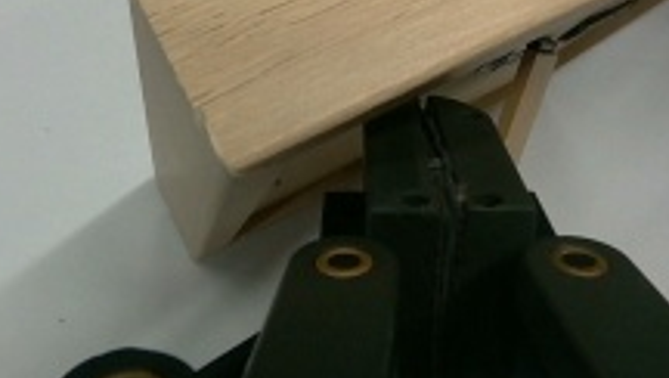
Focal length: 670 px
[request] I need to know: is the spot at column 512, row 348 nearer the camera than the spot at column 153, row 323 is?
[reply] yes
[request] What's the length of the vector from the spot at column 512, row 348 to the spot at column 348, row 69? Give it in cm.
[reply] 3.6 centimetres
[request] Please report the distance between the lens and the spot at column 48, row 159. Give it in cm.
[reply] 19.8 centimetres
